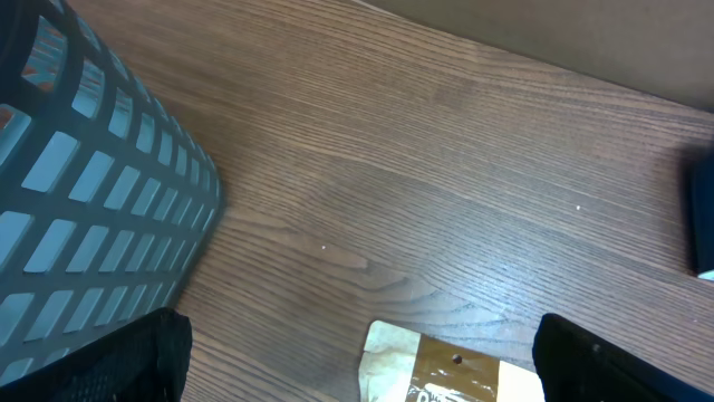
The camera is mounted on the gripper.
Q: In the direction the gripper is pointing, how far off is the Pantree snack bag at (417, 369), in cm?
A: Roughly 13 cm ahead of the tips.
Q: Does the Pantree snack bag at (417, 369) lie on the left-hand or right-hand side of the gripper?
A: Right for the Pantree snack bag at (417, 369).
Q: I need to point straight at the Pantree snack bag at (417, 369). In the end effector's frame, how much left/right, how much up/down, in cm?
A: Move the gripper 5 cm to the right and 18 cm down.
